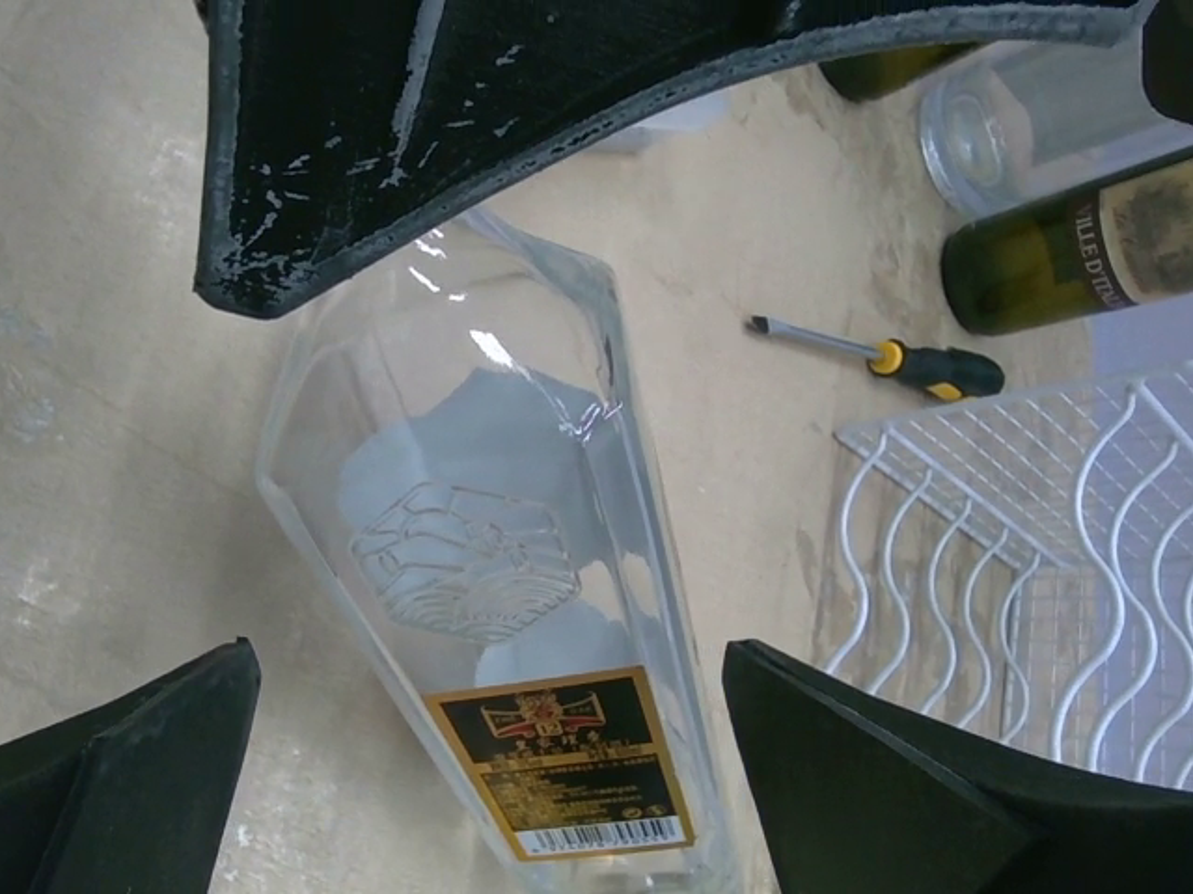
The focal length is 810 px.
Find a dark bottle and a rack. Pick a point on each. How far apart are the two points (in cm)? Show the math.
Dark bottle: at (1160, 233), depth ~ 40.3 cm
Rack: at (1061, 652), depth ~ 51.8 cm
Difference in the image plane ~ 24.1 cm
Depth difference = 51.8 - 40.3 = 11.5 cm
Straight-line distance = sqrt(difference in the image plane**2 + depth difference**2) = sqrt(24.1**2 + 11.5**2) = 26.7 cm
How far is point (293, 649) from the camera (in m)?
0.24
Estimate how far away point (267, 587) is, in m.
0.24
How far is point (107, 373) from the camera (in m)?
0.22
